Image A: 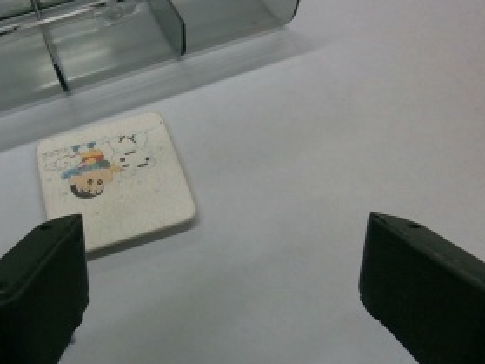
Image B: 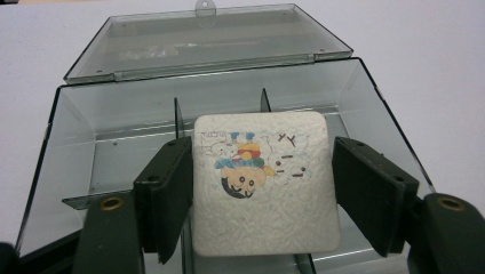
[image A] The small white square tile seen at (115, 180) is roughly 6 cm across.
